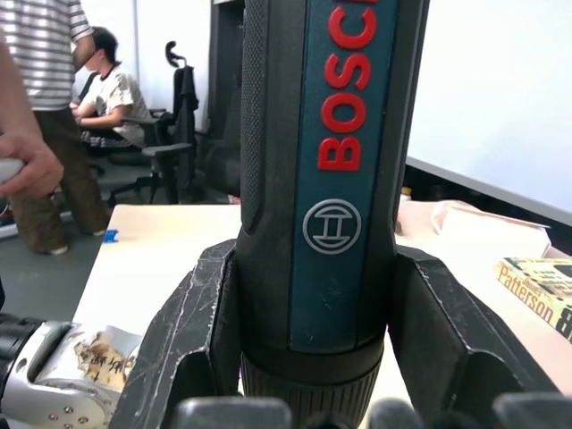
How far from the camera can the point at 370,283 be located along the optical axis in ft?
0.25

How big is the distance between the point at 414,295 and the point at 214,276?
4.2 centimetres

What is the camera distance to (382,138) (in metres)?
0.07

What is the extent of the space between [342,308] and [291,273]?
1.4 centimetres

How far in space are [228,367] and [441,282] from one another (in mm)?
44

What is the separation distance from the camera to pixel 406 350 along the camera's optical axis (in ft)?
0.25

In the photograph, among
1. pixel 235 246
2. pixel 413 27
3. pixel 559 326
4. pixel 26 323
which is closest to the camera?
pixel 413 27

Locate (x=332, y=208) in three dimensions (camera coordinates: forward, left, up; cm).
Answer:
(6.9, -0.9, 0.1)

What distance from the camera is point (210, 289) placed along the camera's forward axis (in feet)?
0.22

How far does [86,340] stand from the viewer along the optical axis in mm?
214

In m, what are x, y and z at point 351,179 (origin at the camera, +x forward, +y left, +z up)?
(0.067, -0.012, 0.006)

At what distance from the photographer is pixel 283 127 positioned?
2.54 inches

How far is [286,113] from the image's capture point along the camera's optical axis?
0.210 ft

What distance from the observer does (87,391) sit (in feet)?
0.66

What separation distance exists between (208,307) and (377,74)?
0.168ft

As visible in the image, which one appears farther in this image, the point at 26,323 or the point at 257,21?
the point at 26,323

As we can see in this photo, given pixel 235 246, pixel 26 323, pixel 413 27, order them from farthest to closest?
pixel 26 323 → pixel 235 246 → pixel 413 27

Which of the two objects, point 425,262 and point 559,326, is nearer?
point 425,262

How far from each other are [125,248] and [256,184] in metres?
0.49

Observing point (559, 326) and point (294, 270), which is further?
point (559, 326)

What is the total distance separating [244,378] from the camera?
9.4 centimetres

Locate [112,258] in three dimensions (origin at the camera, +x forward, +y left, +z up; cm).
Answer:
(46.8, 23.7, -6.3)
